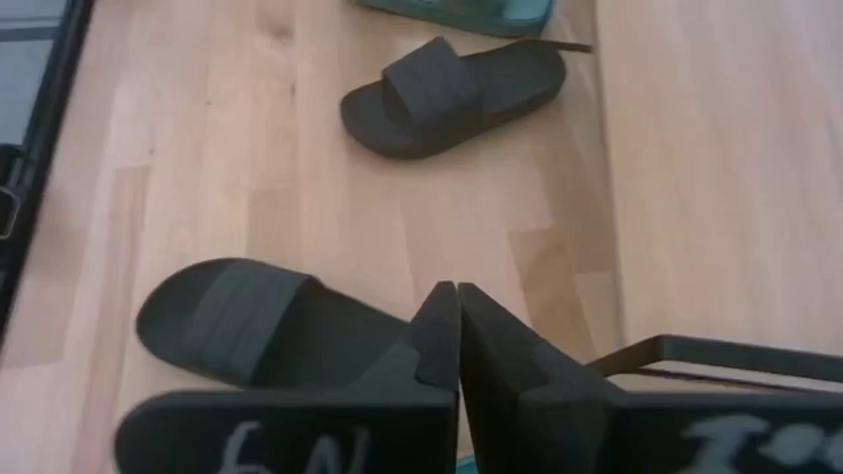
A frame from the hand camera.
In the real world, how wide is the black slide @ column 445, row 96 in centimetres? Round it.
9 cm
If you measured from the camera, would the strap @ column 241, row 308 or the black slide @ column 445, row 96 be closer?
the strap
